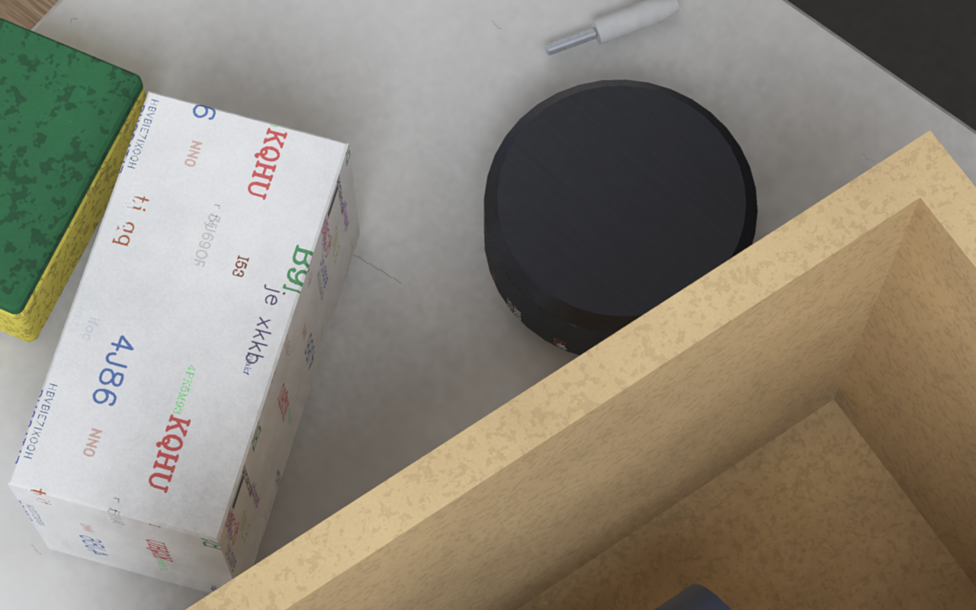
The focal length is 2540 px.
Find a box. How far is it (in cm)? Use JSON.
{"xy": [191, 345], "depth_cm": 72.8}
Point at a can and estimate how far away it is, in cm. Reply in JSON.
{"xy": [611, 207], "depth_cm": 78.5}
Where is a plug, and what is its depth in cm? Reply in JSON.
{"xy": [618, 24], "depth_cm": 83.6}
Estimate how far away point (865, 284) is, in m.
0.687
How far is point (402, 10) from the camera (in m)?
0.847
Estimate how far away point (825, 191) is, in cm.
82.5
